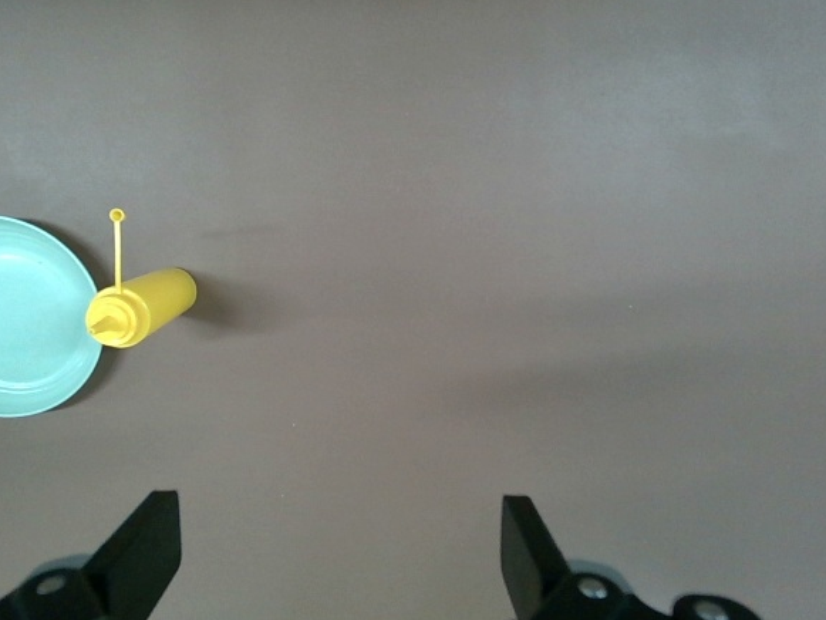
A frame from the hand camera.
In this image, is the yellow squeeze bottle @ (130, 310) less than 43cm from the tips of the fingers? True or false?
True
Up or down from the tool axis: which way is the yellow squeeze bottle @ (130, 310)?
Up
